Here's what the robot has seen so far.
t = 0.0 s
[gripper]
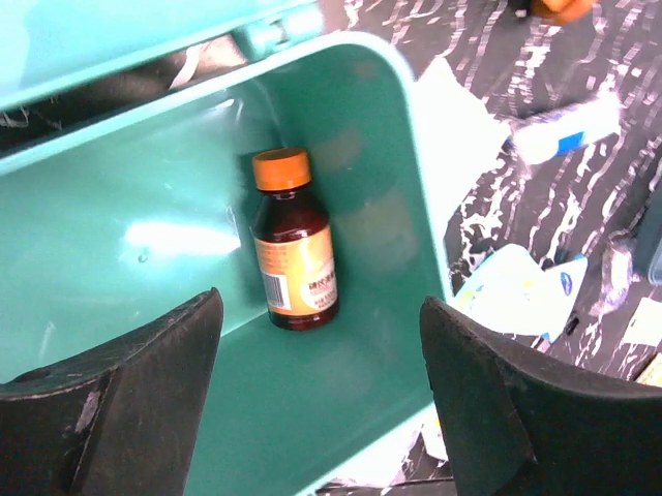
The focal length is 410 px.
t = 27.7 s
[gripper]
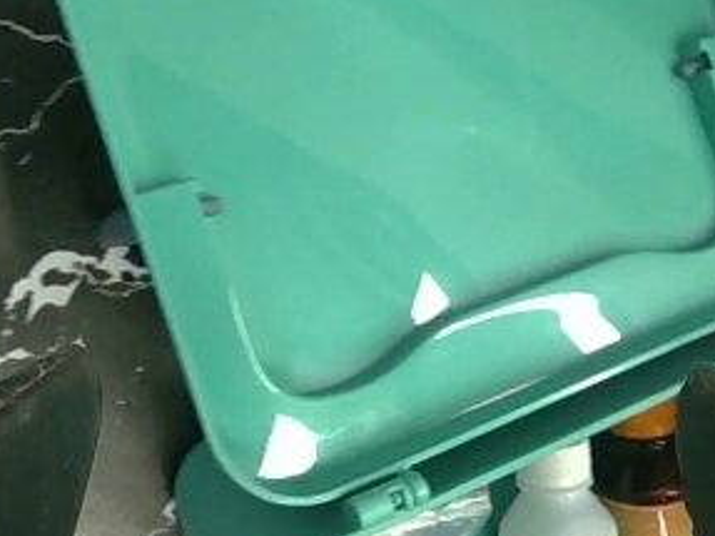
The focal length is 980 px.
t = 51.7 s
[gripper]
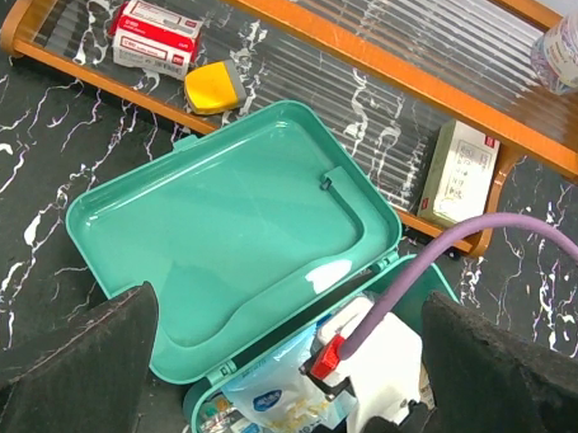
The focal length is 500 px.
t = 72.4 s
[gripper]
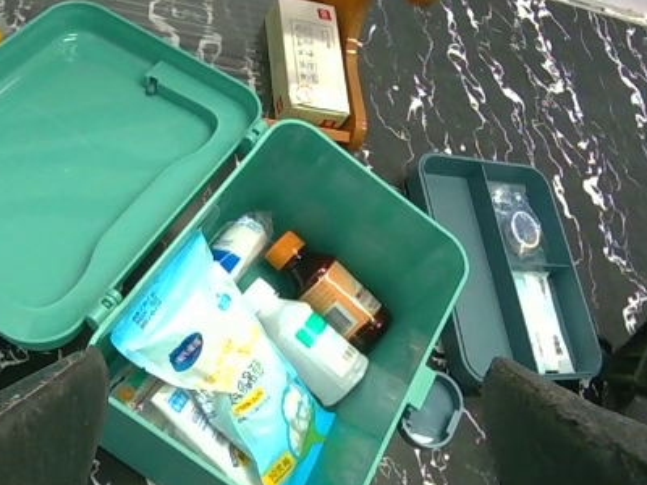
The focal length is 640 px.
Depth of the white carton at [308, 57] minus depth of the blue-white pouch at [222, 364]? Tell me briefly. Just about 0.182 m.
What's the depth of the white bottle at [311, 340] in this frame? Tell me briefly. Maybe 0.428 m.
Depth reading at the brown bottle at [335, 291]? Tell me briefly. Somewhere near 0.455 m.
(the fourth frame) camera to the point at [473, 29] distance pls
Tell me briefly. About 0.747 m from the camera.
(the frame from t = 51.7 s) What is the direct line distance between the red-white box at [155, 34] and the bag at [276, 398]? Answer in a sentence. I get 0.333 m.
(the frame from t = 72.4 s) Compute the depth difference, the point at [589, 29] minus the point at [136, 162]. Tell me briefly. Close to 0.475 m.
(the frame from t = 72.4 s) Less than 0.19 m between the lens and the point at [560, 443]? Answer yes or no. yes
